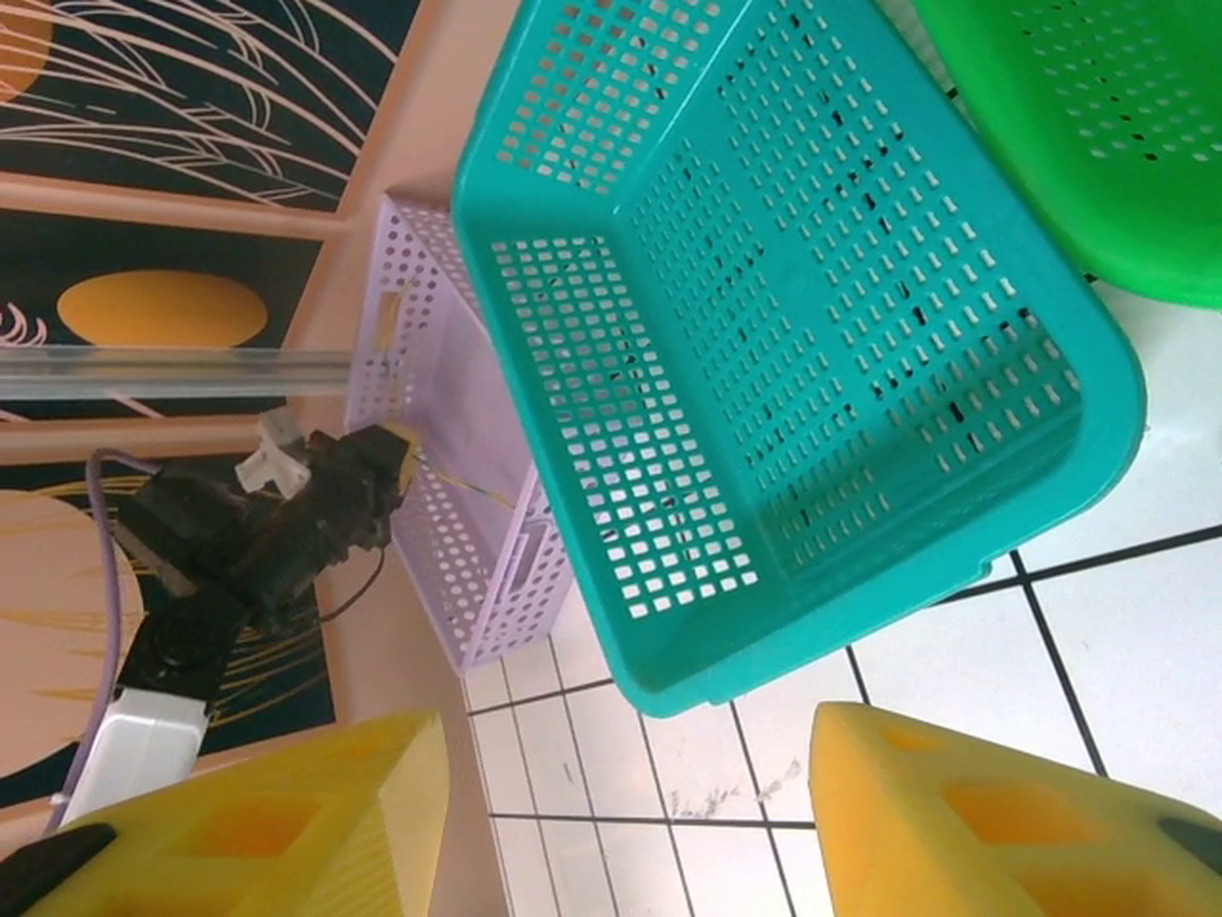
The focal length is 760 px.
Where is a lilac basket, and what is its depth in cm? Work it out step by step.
Pixel: (461, 400)
Edge pixels: (372, 251), (512, 649)
Size in the image = sqrt((512 - 372)**2 + (649 - 251)**2) = 422 px
Actual size ~ 37.3 cm
Depth = focal length * actual size / size in the image = 760 * 37.3 / 422 = 67.2 cm
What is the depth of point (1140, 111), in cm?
22.1
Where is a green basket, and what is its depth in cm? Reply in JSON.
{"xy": [1093, 96], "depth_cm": 21.5}
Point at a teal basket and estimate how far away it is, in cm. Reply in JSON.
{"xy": [812, 371], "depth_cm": 38.6}
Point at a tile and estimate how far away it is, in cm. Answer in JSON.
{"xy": [1135, 625], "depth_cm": 27.6}
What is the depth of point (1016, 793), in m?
0.070
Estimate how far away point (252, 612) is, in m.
0.505
